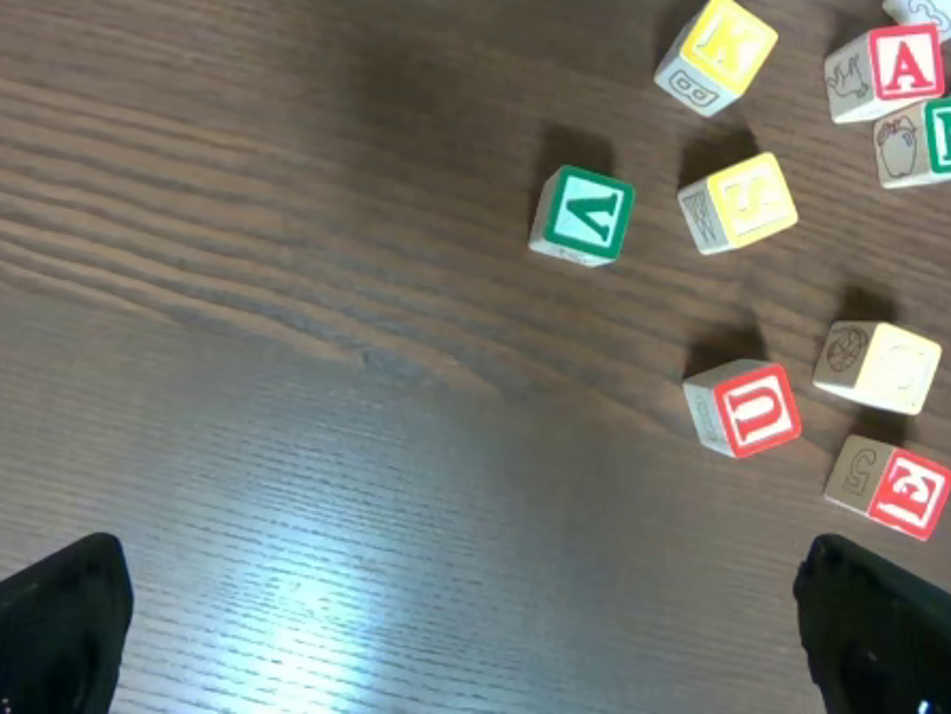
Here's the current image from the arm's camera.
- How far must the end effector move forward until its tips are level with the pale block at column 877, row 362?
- 17.0 cm
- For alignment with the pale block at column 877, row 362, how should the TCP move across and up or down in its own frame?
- Right: 16.7 cm and down: 5.9 cm
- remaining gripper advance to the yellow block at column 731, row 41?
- 21.8 cm
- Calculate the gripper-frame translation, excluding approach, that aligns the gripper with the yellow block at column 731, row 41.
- Right: 10.6 cm and up: 5.5 cm
